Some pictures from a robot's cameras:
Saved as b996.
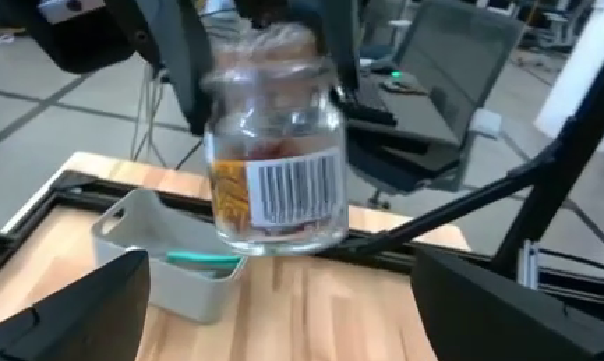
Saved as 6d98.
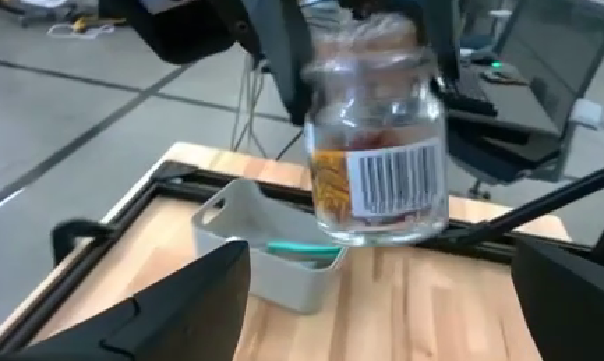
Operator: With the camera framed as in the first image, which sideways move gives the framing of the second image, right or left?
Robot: left
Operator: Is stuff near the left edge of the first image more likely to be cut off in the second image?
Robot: no
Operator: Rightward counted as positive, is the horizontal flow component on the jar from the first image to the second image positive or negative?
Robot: positive
